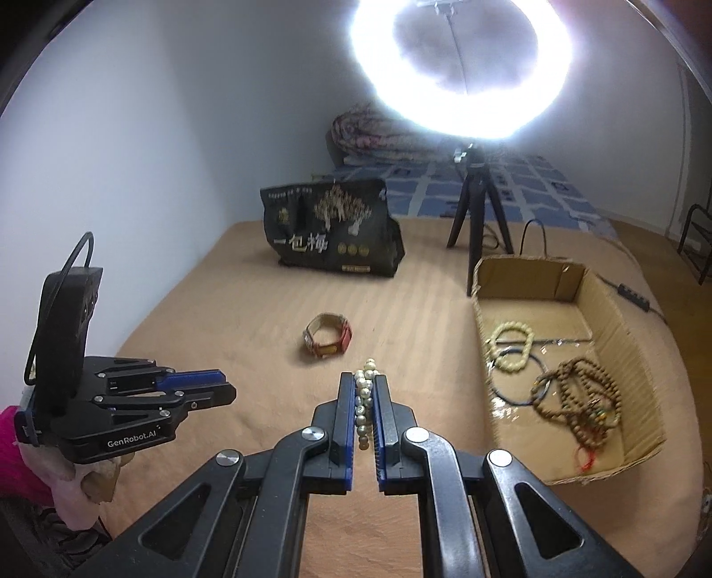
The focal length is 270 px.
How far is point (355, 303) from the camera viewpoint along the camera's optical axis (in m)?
0.383

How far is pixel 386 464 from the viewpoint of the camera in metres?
0.072

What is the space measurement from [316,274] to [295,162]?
2.151ft

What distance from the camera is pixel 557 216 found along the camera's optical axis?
51.8 cm

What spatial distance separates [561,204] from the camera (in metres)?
0.582

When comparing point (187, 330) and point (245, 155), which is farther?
point (245, 155)

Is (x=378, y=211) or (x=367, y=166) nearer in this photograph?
(x=378, y=211)

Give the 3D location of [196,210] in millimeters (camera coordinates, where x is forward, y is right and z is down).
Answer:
(561, -401, -245)

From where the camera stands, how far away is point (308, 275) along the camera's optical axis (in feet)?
1.506

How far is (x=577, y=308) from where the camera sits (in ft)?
0.938

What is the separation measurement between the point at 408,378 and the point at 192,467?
263 mm

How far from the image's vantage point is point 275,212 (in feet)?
1.452

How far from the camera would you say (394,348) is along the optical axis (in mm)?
311

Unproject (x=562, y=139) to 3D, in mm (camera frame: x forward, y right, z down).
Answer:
(972, 1129, -938)

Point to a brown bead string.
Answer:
[588, 396]

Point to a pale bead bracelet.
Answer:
(512, 345)

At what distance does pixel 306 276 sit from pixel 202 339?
0.667 feet

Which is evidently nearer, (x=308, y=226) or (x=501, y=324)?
(x=501, y=324)

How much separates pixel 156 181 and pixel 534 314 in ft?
2.444
